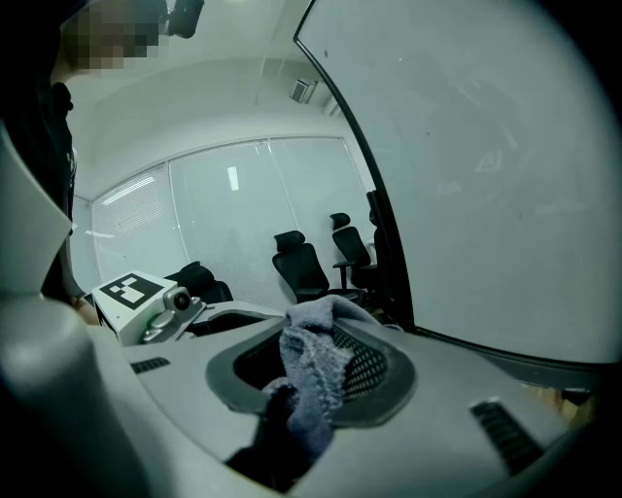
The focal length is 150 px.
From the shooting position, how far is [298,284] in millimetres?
1262

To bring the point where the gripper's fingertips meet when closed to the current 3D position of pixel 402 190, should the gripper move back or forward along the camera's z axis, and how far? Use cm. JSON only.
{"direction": "forward", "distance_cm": 10.2}

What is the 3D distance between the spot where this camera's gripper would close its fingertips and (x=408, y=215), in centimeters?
23.0

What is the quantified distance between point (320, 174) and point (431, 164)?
1.721m

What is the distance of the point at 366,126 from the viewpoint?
8.30 inches

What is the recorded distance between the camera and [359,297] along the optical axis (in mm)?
1016

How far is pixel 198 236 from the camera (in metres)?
1.188

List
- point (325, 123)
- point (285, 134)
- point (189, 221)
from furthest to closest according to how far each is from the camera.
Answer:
point (325, 123)
point (285, 134)
point (189, 221)

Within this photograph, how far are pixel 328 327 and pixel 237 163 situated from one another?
1.743 metres

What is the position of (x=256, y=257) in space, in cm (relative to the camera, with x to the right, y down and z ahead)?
(-53.1, 9.7, 138.8)

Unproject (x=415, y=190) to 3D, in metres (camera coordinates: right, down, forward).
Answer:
(0.163, -0.089, 0.190)

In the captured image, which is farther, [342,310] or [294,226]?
[294,226]

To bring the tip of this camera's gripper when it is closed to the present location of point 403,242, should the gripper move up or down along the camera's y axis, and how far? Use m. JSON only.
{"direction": "up", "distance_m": 0.062}

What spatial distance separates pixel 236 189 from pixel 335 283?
1508 millimetres

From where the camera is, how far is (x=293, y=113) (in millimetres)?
1568

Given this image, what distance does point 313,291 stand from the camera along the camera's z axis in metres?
0.924

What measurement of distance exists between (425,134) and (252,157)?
5.565ft

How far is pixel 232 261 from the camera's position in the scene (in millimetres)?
1302

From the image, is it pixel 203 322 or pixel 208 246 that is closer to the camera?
pixel 203 322

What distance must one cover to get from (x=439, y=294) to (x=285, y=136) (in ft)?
6.617

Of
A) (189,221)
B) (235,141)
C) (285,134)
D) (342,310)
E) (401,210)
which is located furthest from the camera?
(285,134)

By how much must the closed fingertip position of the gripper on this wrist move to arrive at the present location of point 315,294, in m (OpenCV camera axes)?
(0.040, 0.240, 0.784)

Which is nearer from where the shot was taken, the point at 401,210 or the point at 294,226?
the point at 401,210

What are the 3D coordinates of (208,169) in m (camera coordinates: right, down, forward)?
(-1.041, -0.796, 1.221)

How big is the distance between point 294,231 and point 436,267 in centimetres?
132.7

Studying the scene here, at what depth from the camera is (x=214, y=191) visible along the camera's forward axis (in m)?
1.249

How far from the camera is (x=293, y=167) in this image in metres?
1.567
